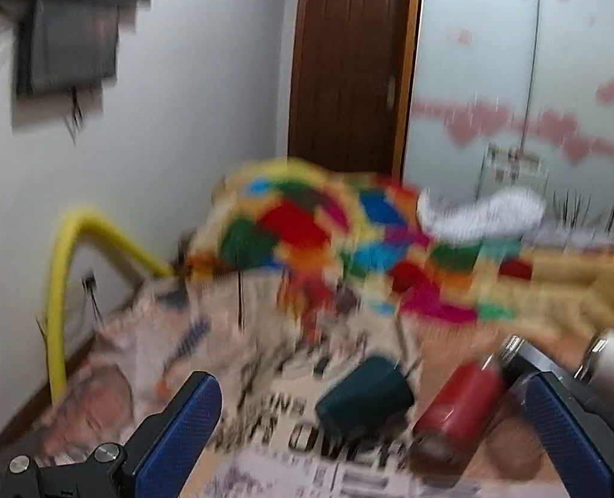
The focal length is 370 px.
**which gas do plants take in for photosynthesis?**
carbon dioxide

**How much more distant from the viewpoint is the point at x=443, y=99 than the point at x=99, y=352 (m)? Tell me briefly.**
Roughly 1.39 meters.

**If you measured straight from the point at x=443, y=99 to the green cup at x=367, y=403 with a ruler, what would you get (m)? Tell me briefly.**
Somewhere around 2.05 meters.

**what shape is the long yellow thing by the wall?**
It's a tube bent over into an arch.

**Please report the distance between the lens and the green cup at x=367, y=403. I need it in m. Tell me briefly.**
Looks like 0.32 meters.

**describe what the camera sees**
A blurry wrist-camera view of a room, with a few cylindrical items on a printed surface in front of the gripper, a colorful patterned cloth behind them, and a brown door and heart-decorated glass panels at the back.

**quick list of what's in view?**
dark green cup, red cylinder, yellow tube, colorful cloth, white bundle, brown door, glass panels, wall-mounted screen, gripper fingers

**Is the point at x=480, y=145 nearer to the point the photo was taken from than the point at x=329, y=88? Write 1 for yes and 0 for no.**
1

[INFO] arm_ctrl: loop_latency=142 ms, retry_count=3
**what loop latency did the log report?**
142 ms

